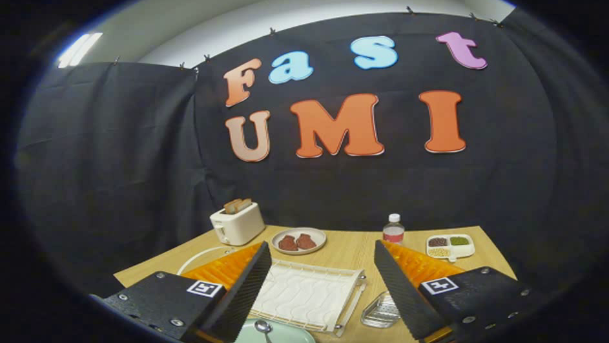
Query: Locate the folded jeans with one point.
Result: not visible
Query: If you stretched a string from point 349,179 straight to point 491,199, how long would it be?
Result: around 24 inches
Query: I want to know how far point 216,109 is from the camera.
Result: around 44 inches
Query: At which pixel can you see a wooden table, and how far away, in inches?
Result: 349,251, 25 inches
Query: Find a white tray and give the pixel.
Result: 450,246
